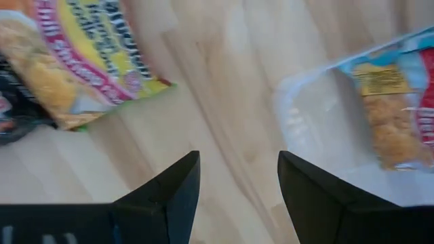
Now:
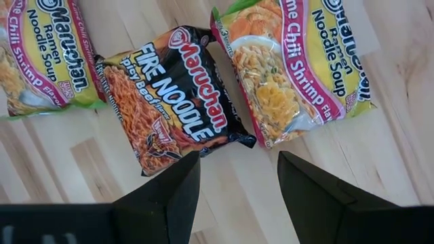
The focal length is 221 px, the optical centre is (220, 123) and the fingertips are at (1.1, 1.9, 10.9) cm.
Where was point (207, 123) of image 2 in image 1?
out of view
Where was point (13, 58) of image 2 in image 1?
out of view
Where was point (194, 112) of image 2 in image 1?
out of view
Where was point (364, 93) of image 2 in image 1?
[145, 73]
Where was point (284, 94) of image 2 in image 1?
[55, 75]
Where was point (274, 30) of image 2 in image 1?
[26, 4]
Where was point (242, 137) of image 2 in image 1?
[39, 121]
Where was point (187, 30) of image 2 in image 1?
out of view
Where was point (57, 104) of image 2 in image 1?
out of view
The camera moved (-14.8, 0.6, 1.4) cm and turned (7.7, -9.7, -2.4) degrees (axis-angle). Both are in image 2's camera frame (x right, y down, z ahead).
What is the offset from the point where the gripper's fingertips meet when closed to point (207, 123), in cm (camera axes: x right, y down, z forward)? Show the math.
Same point in image 1: out of view, so can't triangulate
Depth ≈ 18.9 cm
Right of the camera = (x - centre x) * depth / focal length = (207 - 220) * 18.9 / 221 = -1.1 cm
Down from the camera = (y - centre y) * depth / focal length = (123 - 123) * 18.9 / 221 = 0.0 cm
From the fingertips = (right, down, depth) - fingertips = (-1.1, 0.0, 18.9) - (1.1, 1.9, 10.9) = (-2.2, -1.9, 8.0) cm
Between the fingers? no
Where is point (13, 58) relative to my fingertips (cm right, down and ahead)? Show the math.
Same point in image 1: out of view, so can't triangulate
Depth ≈ 22.0 cm
Right of the camera ≈ -20.9 cm
Down from the camera ≈ -6.6 cm
From the fingertips = (right, down, depth) - fingertips = (-20.9, -6.6, 22.0) - (1.1, 1.9, 10.9) = (-22.0, -8.5, 11.1) cm
Between the fingers? no
